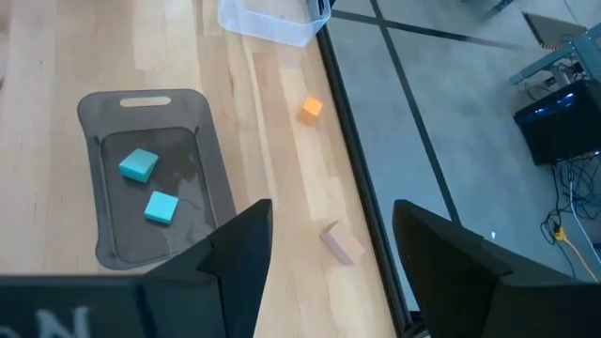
- measured distance the surface at (x=307, y=36) to the surface at (x=551, y=85): 332.6 centimetres
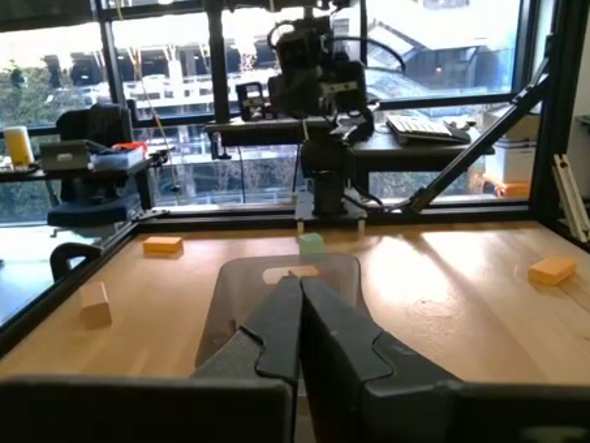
- measured distance the surface at (x=173, y=175) to the surface at (x=11, y=136): 126.9 centimetres
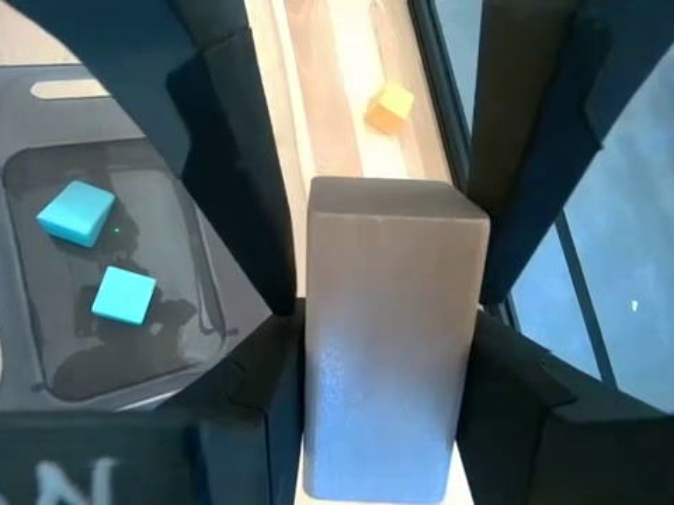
- measured distance the surface at (x=435, y=247) to the surface at (x=572, y=128): 2.7 centimetres
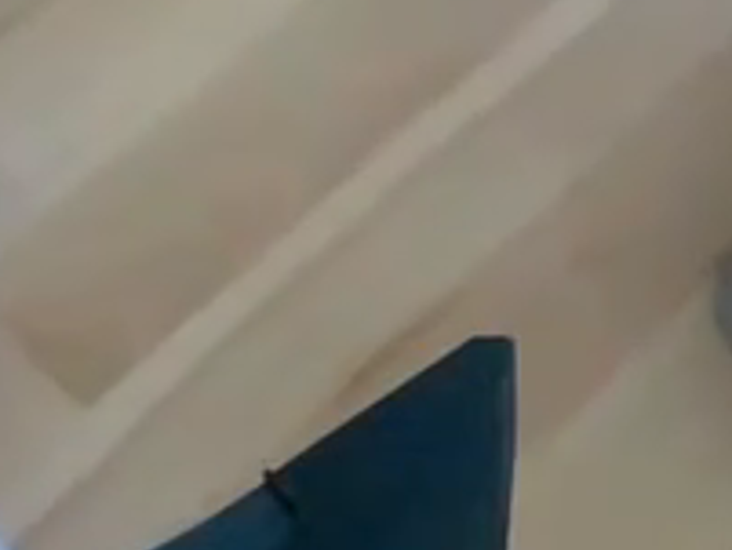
- measured distance the surface at (x=384, y=227) to the surface at (x=71, y=478): 10.9 centimetres
